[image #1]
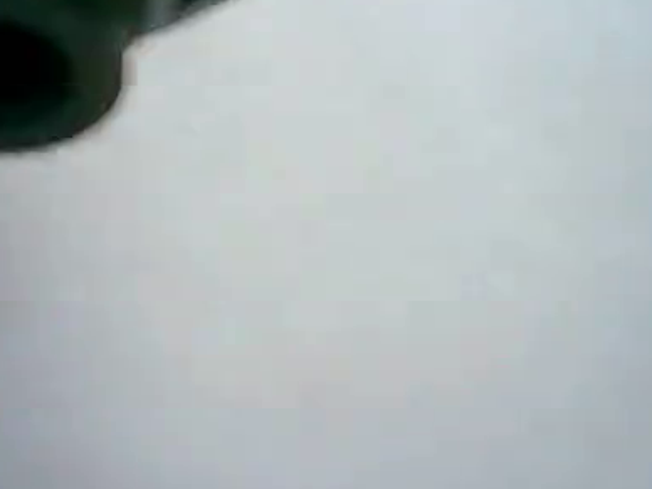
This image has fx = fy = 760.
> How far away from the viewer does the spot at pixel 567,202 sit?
~18.2 centimetres
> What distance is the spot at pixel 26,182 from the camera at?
~15.7 centimetres
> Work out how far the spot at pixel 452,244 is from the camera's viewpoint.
~18.1 centimetres
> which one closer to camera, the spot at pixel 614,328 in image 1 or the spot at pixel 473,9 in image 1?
the spot at pixel 473,9 in image 1
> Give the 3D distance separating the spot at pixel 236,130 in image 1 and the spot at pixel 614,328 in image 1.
~10.9 centimetres
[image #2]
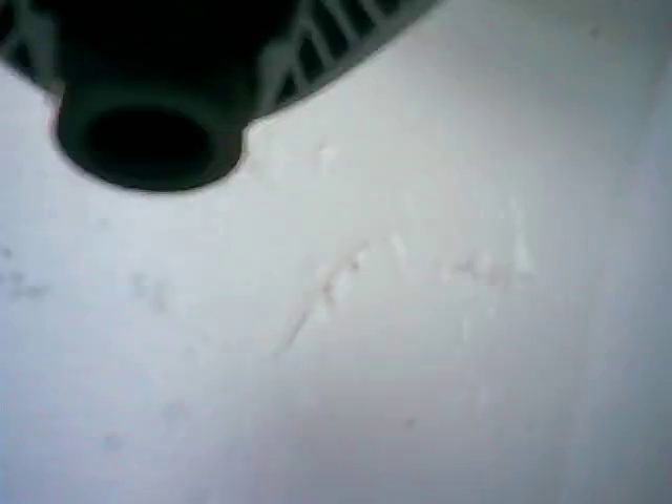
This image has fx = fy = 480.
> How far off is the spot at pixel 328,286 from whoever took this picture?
~22.7 centimetres
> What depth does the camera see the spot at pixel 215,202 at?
~21.5 centimetres
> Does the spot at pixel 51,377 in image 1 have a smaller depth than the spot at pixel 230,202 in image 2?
yes
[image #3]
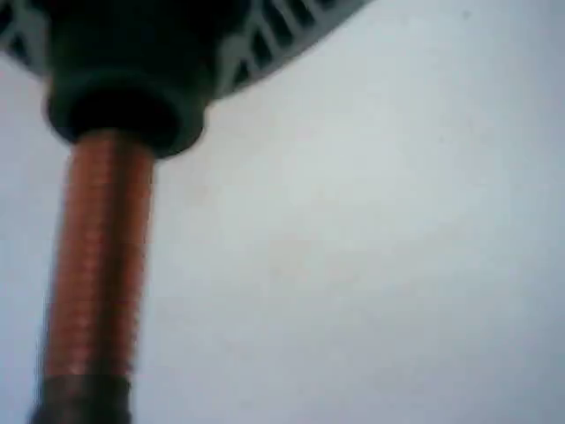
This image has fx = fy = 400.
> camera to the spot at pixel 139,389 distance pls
~19.8 centimetres
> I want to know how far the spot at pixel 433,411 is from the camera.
~19.0 centimetres
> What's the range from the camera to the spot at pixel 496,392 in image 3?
~19.3 centimetres
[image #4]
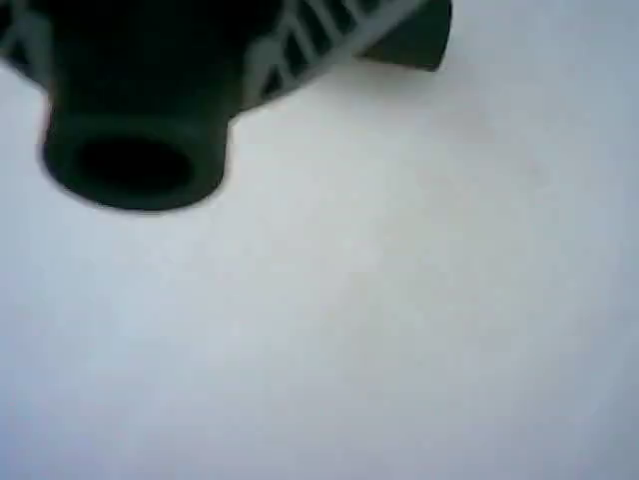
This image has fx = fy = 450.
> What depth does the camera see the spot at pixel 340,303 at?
~25.7 centimetres
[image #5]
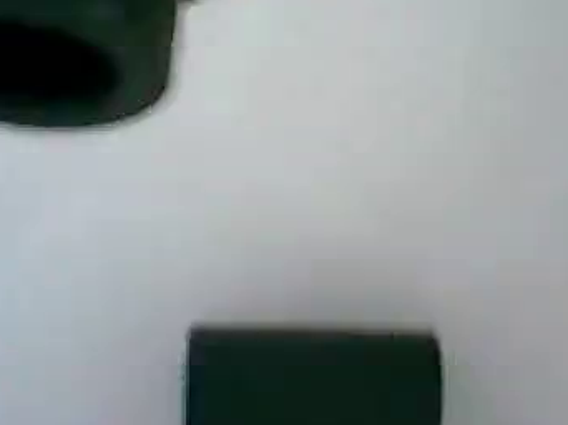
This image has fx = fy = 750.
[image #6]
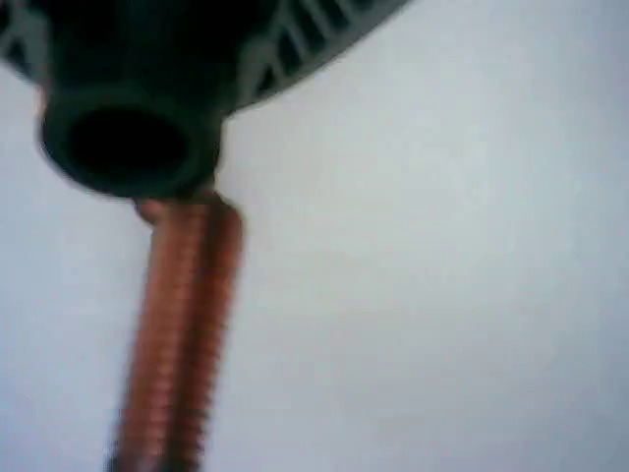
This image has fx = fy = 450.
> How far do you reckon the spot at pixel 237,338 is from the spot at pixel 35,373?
~9.2 centimetres
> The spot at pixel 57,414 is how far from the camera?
~19.6 centimetres
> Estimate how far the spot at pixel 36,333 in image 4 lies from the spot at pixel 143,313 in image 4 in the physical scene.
~6.0 centimetres
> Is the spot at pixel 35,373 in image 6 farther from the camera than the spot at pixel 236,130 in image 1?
yes
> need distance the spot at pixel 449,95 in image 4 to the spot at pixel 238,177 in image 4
~12.0 centimetres
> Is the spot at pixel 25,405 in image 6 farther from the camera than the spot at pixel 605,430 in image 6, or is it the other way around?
the spot at pixel 605,430 in image 6
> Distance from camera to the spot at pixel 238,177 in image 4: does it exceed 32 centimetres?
no
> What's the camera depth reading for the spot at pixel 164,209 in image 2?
~21.3 centimetres
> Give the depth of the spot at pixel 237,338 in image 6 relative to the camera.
~23.2 centimetres
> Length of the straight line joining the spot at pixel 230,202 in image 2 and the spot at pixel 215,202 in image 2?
~0.6 centimetres
